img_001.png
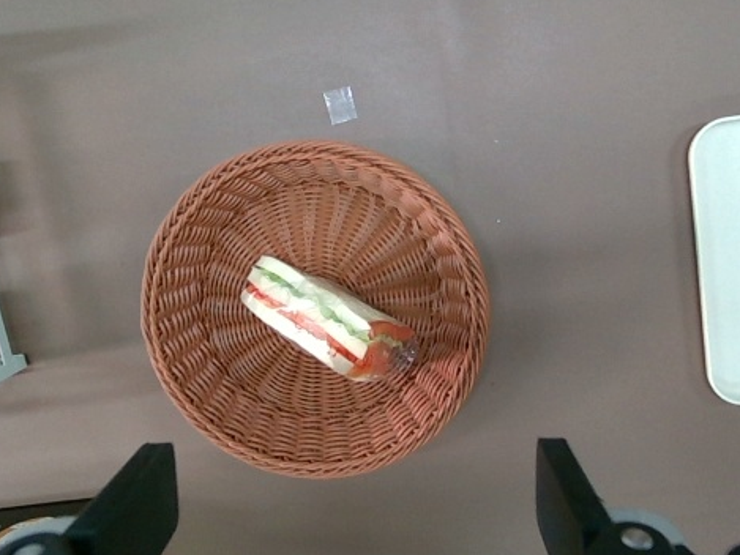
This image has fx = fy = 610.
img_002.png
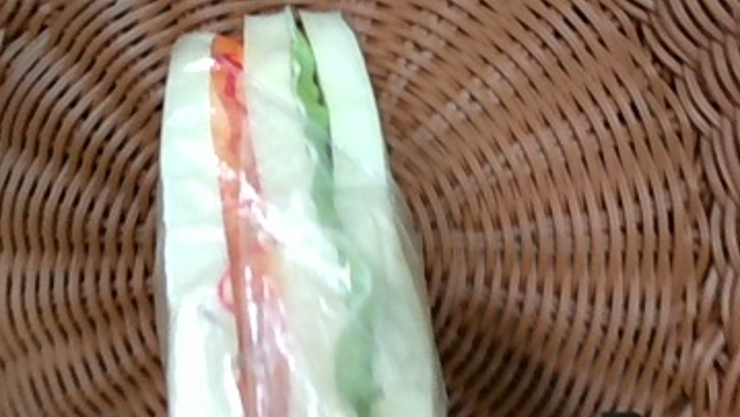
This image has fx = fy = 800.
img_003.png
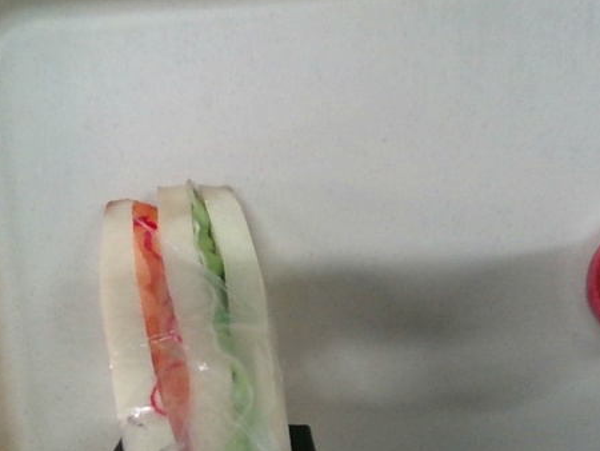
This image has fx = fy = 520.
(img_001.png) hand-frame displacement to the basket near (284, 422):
Left: 9.0 cm; down: 19.6 cm; forward: 37.5 cm
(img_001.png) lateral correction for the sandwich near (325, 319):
Left: 4.2 cm
